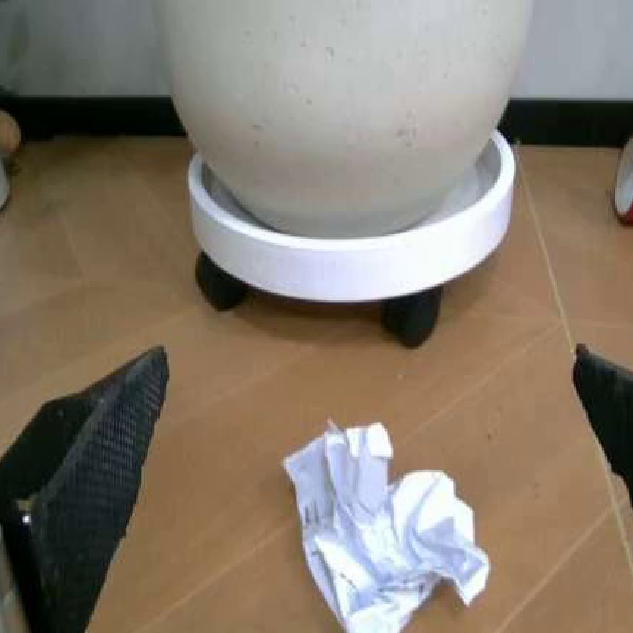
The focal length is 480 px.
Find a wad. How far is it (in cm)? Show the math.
Location: (383, 547)
Endpoints: (311, 576), (452, 480)
Size in pixels = √((452 - 311)² + (576 - 480)²) = 171 px
Physical size ≈ 11.9 cm
Depth = focal length × physical size / size in pixels = 480 × 11.9 / 171 = 33.4 cm
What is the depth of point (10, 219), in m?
0.778
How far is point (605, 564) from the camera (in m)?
0.348
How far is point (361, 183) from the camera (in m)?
0.419
